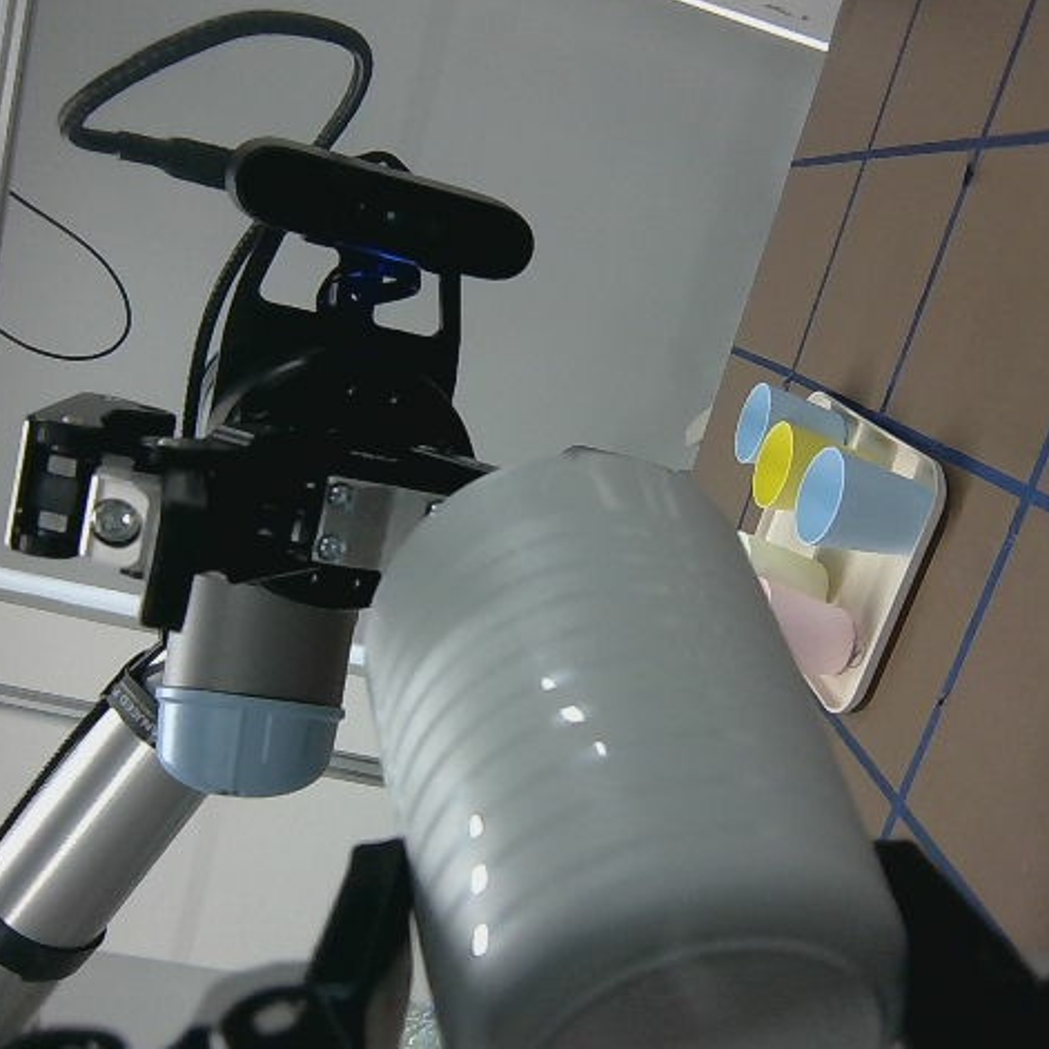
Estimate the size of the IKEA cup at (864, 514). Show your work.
Actual size: about 9.5 cm
Endpoints: (801, 488), (918, 536)
Size in pixels = sqrt((918 - 801)^2 + (536 - 488)^2) = 126 px
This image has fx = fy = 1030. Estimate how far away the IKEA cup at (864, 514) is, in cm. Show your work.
Distance from the camera = focal length * actual size / size in pixels = 1030 * 9.5 / 126 = 77.7 cm
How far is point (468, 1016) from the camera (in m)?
0.122
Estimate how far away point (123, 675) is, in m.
0.527
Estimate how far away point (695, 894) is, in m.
0.118
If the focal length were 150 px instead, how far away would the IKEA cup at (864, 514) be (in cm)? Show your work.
Distance from the camera = focal length * actual size / size in pixels = 150 * 9.5 / 126 = 11.3 cm
